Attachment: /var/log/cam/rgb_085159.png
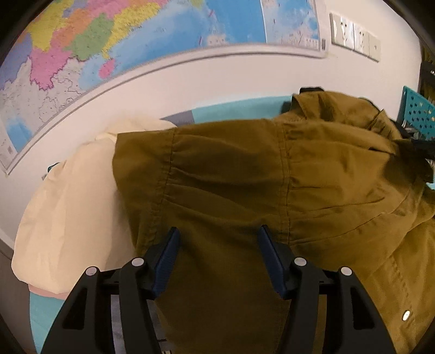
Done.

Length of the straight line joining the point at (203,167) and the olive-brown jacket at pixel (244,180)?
0.034m

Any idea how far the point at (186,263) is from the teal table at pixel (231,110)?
0.273m

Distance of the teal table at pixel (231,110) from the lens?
0.292m

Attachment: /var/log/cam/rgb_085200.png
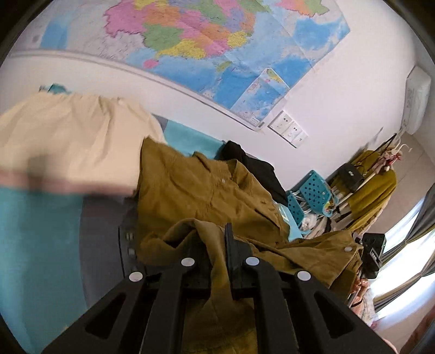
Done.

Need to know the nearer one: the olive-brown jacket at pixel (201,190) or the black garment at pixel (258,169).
the olive-brown jacket

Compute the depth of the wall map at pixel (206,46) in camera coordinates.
0.302m

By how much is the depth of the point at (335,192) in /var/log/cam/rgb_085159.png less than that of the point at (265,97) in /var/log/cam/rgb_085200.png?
0.345m

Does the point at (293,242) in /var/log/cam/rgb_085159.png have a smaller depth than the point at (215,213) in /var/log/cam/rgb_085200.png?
yes

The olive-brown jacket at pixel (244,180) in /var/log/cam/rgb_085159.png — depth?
0.129m

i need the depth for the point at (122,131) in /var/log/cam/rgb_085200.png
0.250m

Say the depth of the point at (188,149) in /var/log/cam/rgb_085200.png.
0.508m

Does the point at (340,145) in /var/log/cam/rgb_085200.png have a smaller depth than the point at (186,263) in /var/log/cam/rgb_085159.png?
no

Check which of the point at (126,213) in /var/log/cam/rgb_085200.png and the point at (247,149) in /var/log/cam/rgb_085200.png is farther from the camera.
the point at (247,149) in /var/log/cam/rgb_085200.png

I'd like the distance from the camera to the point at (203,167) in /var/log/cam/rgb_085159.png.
0.133m

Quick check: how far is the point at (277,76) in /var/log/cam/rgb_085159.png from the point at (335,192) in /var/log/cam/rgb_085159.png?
0.273m

